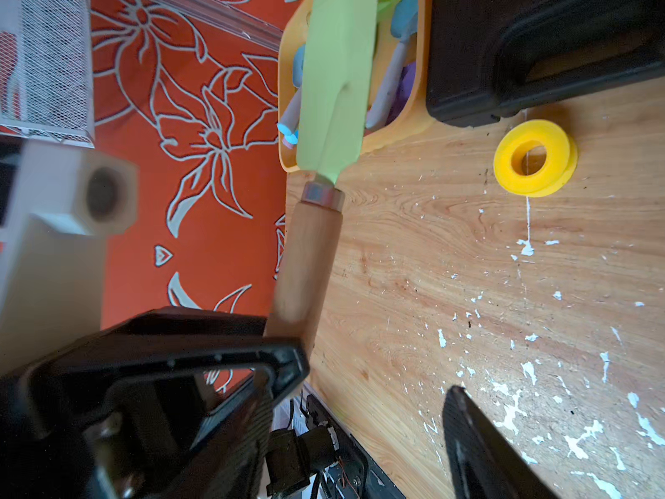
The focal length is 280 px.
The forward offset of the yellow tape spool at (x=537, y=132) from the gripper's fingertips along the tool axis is 18 centimeters.
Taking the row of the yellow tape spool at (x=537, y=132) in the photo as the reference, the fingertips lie below it.
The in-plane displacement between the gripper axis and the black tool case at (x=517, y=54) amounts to 13 centimeters to the right and 11 centimeters up.
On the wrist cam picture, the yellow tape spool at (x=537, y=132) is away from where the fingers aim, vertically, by 6 centimeters up.
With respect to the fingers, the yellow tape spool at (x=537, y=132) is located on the right.
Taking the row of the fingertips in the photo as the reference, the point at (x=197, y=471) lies below it.
